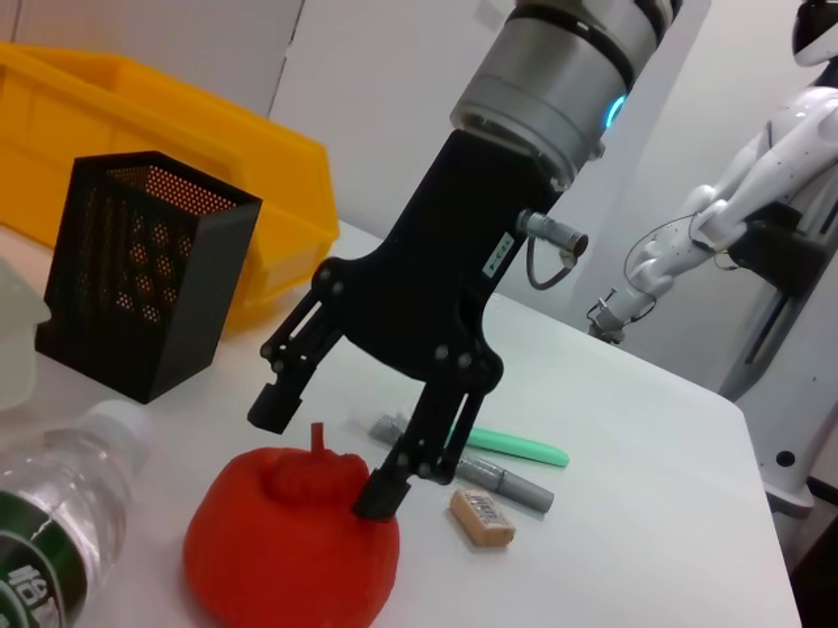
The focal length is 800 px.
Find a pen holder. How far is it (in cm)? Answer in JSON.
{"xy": [155, 234], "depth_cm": 39.3}
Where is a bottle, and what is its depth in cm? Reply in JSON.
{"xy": [66, 478], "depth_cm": 26.2}
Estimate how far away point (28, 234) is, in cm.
55.6
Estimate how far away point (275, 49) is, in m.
0.86
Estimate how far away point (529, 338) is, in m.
0.77
